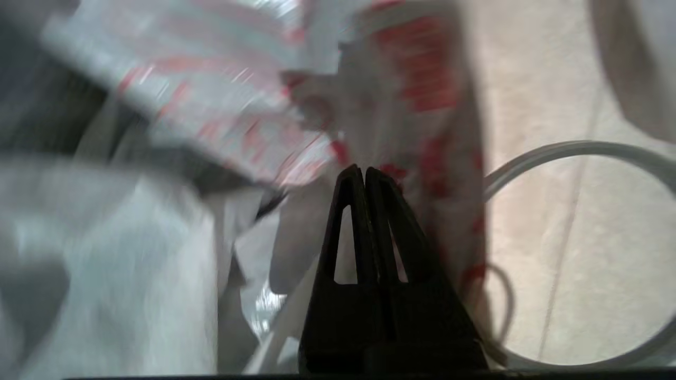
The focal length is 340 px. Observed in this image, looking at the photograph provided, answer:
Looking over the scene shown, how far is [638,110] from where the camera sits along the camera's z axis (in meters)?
0.33

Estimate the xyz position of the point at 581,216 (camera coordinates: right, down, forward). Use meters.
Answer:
(0.246, 0.026, 0.344)

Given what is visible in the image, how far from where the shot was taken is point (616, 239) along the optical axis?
344 mm

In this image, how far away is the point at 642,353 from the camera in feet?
1.17

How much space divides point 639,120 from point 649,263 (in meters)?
0.15

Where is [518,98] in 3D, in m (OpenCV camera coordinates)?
(0.176, -0.090, 0.333)

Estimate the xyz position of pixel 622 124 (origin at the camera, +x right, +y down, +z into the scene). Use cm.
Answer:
(27.5, -6.4, 32.8)

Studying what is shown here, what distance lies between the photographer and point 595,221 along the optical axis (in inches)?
13.52

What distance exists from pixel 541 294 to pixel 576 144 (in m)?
0.16

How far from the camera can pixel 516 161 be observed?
0.34 meters

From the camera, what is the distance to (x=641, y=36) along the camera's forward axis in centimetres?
31.5

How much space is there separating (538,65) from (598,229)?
0.581 ft

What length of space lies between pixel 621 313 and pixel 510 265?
0.13 m

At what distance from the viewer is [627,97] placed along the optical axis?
1.064ft

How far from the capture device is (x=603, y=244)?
0.35 m

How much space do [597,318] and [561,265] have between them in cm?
7.1

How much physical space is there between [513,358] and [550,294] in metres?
0.08

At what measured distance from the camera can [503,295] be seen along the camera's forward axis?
1.188ft
